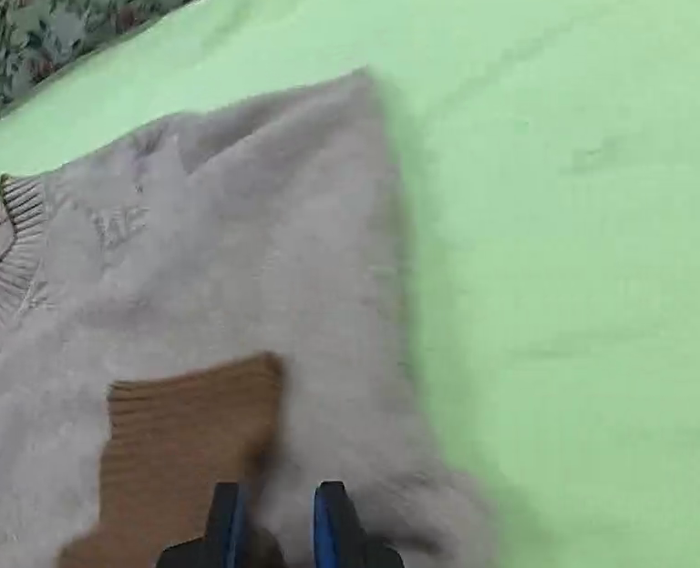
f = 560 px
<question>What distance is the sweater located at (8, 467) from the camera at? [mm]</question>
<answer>174</answer>
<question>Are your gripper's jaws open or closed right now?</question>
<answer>Open</answer>
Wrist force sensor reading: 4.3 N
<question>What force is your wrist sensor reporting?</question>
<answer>4.3 N</answer>
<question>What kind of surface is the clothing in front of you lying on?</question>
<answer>A light green cloth</answer>
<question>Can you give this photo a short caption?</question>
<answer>Knit sweater below a robot gripper</answer>
